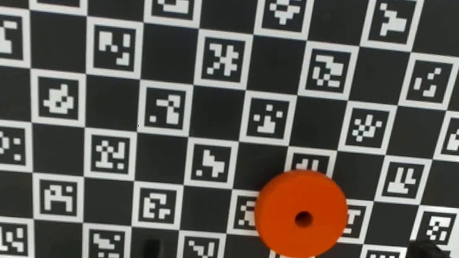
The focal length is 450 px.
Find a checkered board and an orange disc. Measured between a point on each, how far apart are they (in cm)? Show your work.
Checkered board: pixel (60, 112), depth ≈ 17.1 cm
Orange disc: pixel (300, 203), depth ≈ 17.7 cm
Offset across the image ≈ 9.9 cm
Depth offset = 17.7 − 17.1 = 0.6 cm
Straight-line distance = √(offset across the image² + depth offset²) = √(9.9² + 0.6²) = 9.9 cm
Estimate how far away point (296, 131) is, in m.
0.177
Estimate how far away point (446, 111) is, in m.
0.177
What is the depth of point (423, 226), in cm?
19.4
